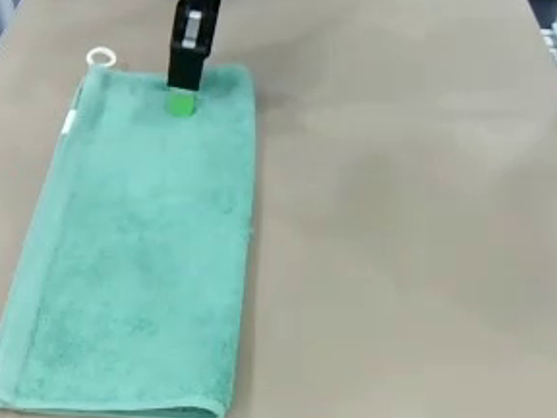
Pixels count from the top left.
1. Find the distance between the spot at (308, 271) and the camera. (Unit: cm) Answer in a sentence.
Measured from the camera, the spot at (308, 271) is 51.4 cm away.
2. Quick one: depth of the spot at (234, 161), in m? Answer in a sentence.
From the viewpoint of this photo, the spot at (234, 161) is 0.584 m away.
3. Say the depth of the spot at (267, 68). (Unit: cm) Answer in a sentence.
Looking through the camera, the spot at (267, 68) is about 67.7 cm away.
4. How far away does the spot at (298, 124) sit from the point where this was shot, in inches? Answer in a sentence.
In this image, the depth of the spot at (298, 124) is roughly 24.5 in.
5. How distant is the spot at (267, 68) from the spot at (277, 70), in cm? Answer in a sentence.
The distance from the spot at (277, 70) to the spot at (267, 68) is 1.0 cm.
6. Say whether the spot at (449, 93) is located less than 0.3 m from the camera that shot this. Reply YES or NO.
NO
